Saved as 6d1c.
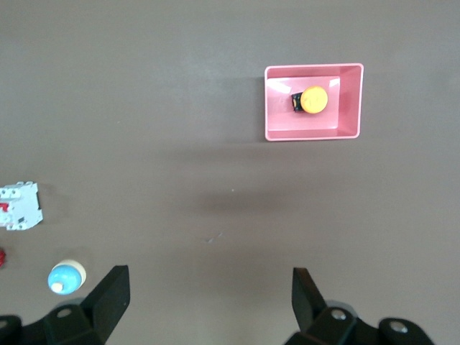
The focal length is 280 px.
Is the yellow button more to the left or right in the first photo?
right
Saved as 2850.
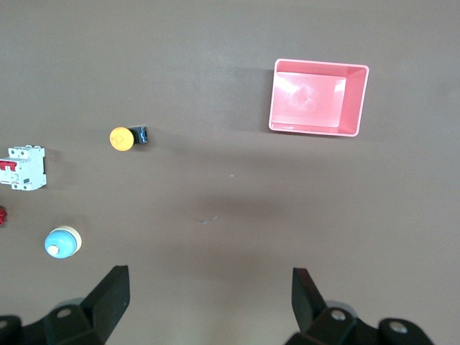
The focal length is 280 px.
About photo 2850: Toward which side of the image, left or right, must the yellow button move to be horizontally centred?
right
